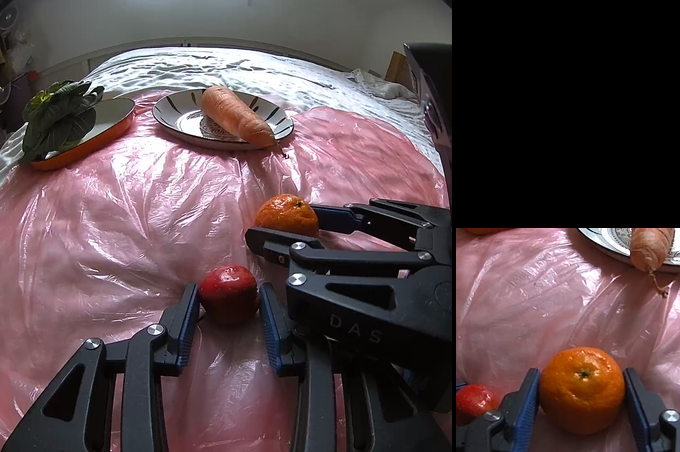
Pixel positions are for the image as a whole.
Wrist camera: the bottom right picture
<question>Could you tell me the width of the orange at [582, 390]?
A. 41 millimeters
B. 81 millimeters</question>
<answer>A.</answer>
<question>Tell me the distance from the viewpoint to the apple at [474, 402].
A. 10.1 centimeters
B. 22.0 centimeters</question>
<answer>A.</answer>
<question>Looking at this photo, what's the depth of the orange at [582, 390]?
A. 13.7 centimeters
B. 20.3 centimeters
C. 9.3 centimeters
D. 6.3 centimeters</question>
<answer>C.</answer>
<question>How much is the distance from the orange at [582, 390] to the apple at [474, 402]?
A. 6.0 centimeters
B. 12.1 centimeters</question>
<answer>A.</answer>
